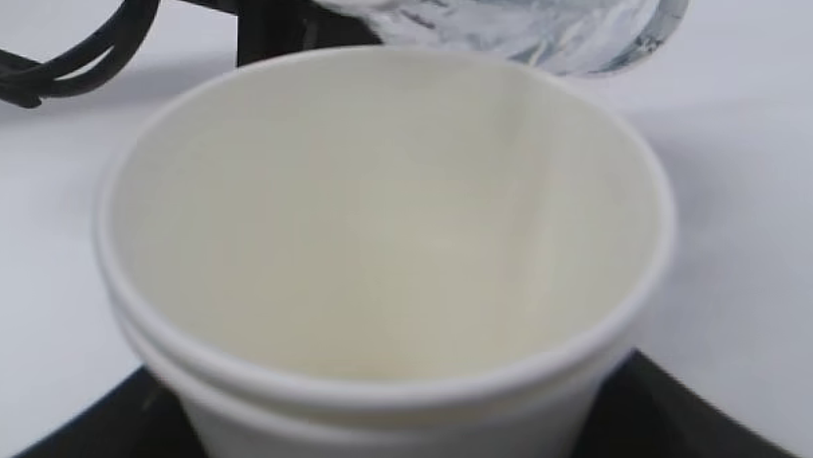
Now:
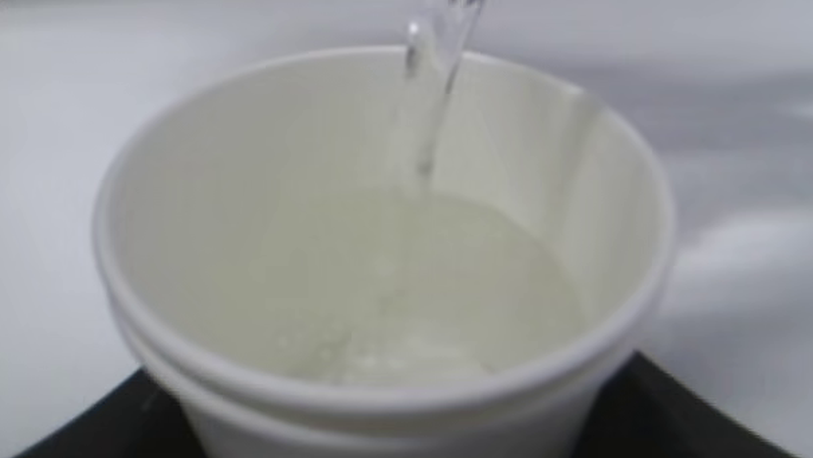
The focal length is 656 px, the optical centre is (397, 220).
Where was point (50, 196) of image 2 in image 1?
out of view
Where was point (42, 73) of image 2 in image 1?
out of view
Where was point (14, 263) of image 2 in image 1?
out of view
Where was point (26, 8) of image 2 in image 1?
out of view
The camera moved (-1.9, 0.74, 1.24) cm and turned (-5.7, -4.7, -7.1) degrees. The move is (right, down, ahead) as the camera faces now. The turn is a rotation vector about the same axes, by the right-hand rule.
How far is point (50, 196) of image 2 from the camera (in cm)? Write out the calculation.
In image 1: out of view, so can't triangulate
Depth by eye ≈ 22.3 cm
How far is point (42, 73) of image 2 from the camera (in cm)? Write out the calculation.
In image 1: out of view, so can't triangulate
Depth by eye ≈ 28.6 cm
